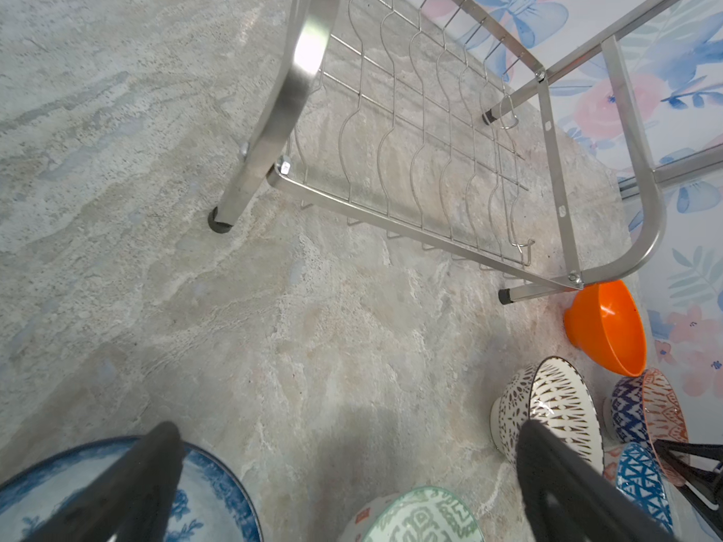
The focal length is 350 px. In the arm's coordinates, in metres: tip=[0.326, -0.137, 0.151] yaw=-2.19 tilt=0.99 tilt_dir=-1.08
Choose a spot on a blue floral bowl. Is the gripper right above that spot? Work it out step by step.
Blue floral bowl: at (208, 509)
Where the gripper would land: (219, 408)
Offset right in the picture ≈ 0.000 m
Offset up in the picture ≈ -0.045 m
Picture right, in the arm's axes = (cos(yaw), sin(yaw)) = (cos(-2.19), sin(-2.19)) = (-0.580, -0.814)
Picture up, in the arm's axes = (-sin(yaw), cos(yaw)) = (0.814, -0.580)
Move = offset right * picture right + offset up * picture up = 0.000 * (-0.580, -0.814) + (-0.045) * (0.814, -0.580) = (-0.037, 0.026) m
Goal = tip + move = (0.326, -0.137) + (-0.037, 0.026) = (0.289, -0.111) m
Length of the move = sqrt((-0.037)^2 + 0.026^2) = 0.045 m
Lined up (within 0.02 m)? 0.045 >= 0.02, so no
